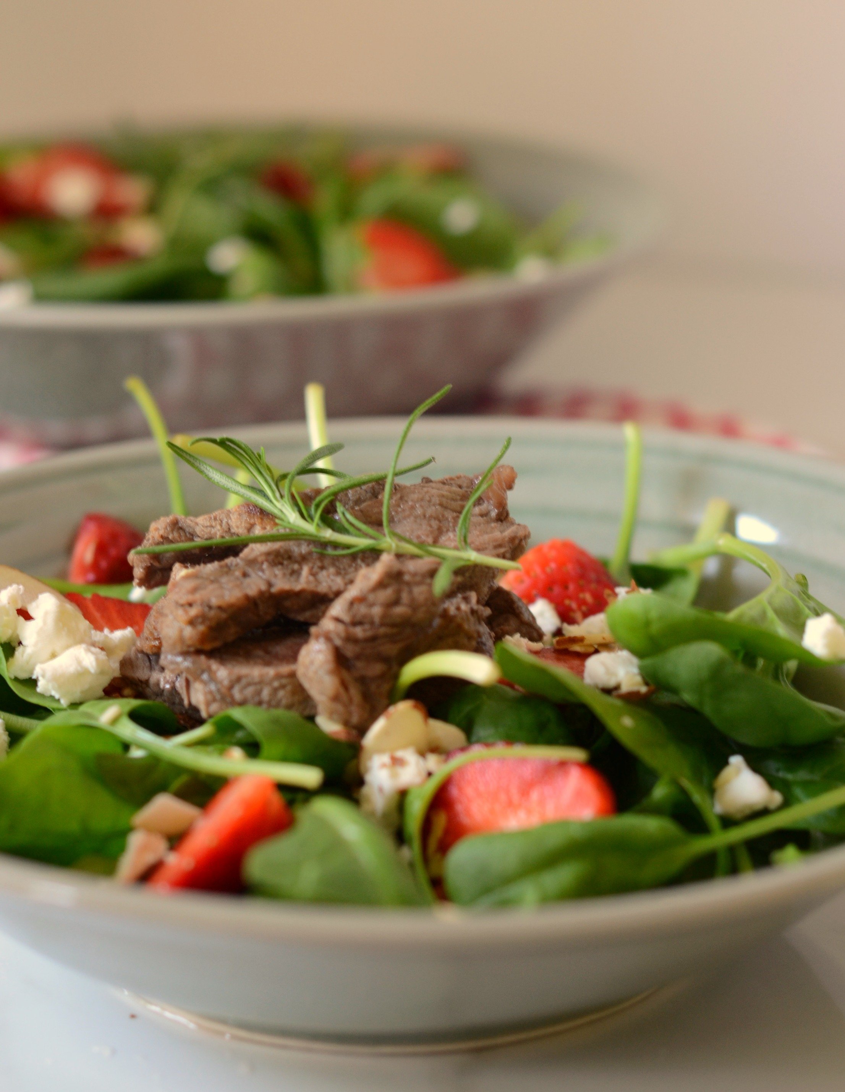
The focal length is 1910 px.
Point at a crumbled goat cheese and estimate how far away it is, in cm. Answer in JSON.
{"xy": [63, 649], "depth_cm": 37.2}
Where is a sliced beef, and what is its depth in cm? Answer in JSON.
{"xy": [251, 594], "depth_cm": 36.0}
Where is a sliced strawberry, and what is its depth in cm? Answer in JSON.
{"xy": [512, 799], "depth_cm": 32.7}
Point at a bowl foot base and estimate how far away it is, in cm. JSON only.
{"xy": [384, 1043], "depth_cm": 32.4}
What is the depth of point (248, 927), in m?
0.272
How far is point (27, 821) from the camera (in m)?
0.327
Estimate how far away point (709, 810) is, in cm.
33.0
